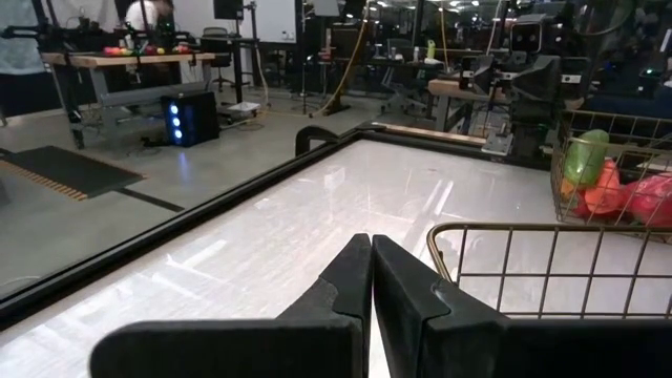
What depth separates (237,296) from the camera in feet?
1.057

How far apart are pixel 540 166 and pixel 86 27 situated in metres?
3.321

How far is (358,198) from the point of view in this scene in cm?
52.0

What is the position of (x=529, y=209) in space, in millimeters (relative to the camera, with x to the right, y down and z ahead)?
(282, 26, 501)

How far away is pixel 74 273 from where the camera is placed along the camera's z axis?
31.6cm

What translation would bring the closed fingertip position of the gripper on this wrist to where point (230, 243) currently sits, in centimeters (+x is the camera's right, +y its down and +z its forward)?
(-13.9, 4.1, 29.3)

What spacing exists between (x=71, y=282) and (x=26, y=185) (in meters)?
2.801

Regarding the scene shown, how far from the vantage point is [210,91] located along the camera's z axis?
3.286 m

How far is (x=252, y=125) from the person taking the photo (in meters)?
3.924

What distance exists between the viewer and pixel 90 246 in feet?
5.687

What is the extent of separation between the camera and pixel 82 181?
2440mm

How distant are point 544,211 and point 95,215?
2.319m

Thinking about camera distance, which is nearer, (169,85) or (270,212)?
(270,212)

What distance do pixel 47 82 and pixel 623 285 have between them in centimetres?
463.4

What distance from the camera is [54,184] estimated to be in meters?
2.369

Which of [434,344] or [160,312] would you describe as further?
[160,312]

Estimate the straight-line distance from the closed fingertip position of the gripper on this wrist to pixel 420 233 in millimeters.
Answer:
340

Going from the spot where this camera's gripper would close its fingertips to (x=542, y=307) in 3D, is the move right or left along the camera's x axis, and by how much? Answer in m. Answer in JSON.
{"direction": "right", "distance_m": 0.175}

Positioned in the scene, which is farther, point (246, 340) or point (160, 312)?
point (160, 312)

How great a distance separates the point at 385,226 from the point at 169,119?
3226 millimetres

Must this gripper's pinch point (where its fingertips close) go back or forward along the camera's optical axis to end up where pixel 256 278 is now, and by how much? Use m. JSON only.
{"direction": "forward", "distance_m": 0.237}

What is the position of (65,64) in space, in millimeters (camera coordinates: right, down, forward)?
(-2047, -955, 2514)

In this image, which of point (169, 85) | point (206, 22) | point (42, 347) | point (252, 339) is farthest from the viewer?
point (206, 22)

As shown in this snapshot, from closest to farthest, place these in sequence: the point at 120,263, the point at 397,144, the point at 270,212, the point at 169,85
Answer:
the point at 120,263
the point at 270,212
the point at 397,144
the point at 169,85

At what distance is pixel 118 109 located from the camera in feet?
9.509

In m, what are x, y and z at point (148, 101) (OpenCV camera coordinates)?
(-1.708, -0.813, 3.019)

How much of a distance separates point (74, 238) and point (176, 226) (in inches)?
72.72
